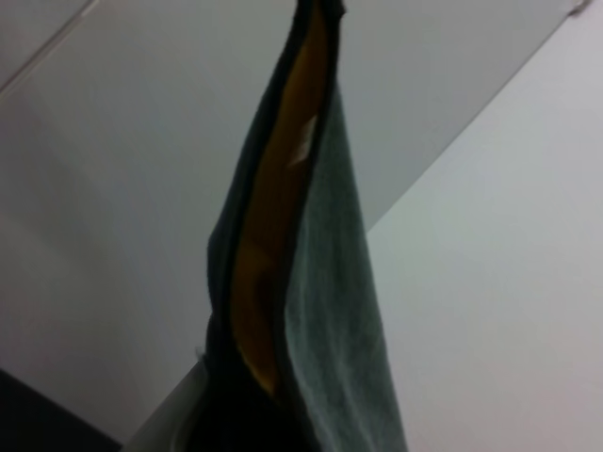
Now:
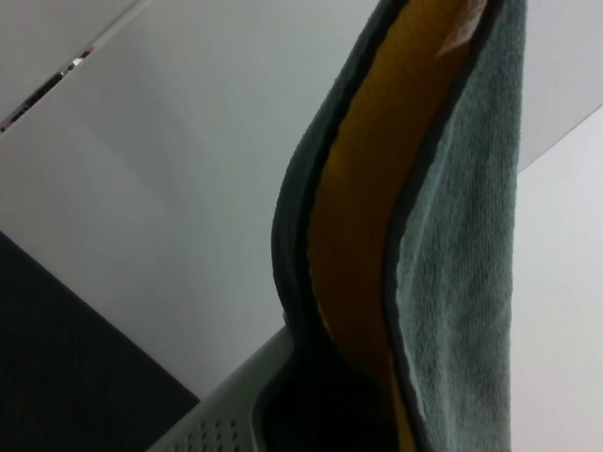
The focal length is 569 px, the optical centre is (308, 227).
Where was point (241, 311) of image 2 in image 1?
[159, 355]
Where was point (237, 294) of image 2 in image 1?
[153, 339]
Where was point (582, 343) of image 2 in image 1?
[469, 340]
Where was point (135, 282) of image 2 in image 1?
[45, 341]
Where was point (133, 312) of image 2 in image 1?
[46, 372]
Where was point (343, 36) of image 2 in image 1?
[228, 86]
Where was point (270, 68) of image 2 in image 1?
[162, 120]
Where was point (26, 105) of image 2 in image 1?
out of view
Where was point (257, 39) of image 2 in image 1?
[146, 94]
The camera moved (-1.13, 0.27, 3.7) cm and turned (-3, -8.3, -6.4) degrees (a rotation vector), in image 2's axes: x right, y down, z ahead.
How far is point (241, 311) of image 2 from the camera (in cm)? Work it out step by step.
Same point in image 1: (159, 355)
Lens distortion: small
Corrected for the turn = (159, 355) rotated by (3, 8.3, 6.4) degrees = (234, 309)
Disparity in x = 234 - 241 = -7 px, too small to triangulate
Estimated depth ≈ 62.0 cm
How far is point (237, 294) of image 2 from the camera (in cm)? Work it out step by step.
Same point in image 1: (153, 339)
Lens distortion: small
Corrected for the turn = (153, 339) rotated by (3, 8.3, 6.4) degrees = (230, 293)
Disparity in x = 230 - 237 = -7 px, too small to triangulate
Estimated depth ≈ 61.4 cm
